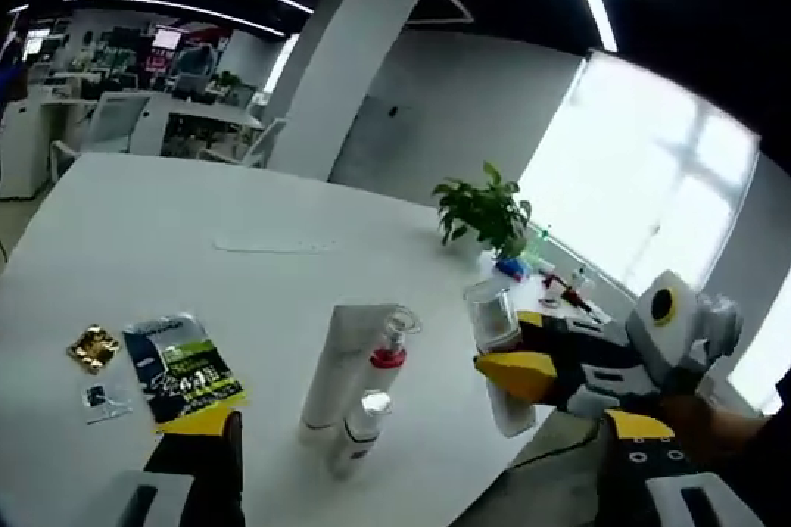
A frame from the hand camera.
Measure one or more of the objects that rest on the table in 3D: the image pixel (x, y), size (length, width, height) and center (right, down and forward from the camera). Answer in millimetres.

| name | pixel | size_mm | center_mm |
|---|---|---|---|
| small white bottle | [360, 430] | [34, 26, 122] | [-44, 166, 258] |

